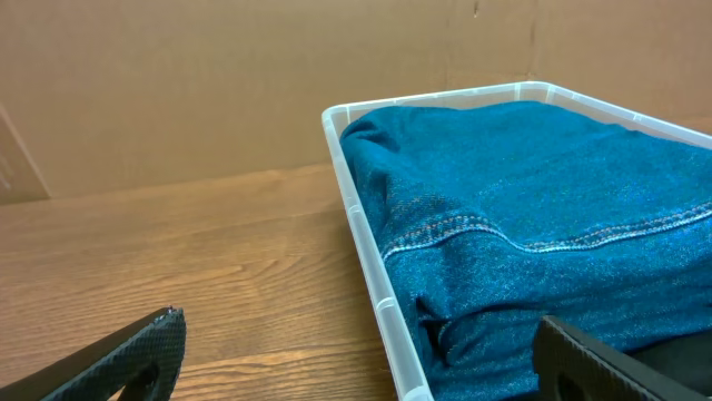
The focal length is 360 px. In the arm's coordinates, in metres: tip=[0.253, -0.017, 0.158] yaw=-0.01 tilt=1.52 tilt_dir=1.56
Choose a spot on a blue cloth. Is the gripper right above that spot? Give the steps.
Blue cloth: at (537, 207)
Where the gripper would land: below the image
Error right in the image: about 0.111 m
Error up in the image: about 0.129 m
Image right, in the arm's axes = (cos(yaw), sin(yaw)) = (cos(-0.01), sin(-0.01)) = (1.000, -0.010)
Image up, in the arm's axes = (-sin(yaw), cos(yaw)) = (0.010, 1.000)
Move = error right * image right + error up * image up = 0.111 * (1.000, -0.010) + 0.129 * (0.010, 1.000) = (0.112, 0.128) m
Goal = tip + move = (0.253, -0.017) + (0.112, 0.128) = (0.365, 0.111) m
Length of the move = sqrt(0.112^2 + 0.128^2) = 0.170 m
Lined up (within 0.02 m)? 0.170 >= 0.02, so no
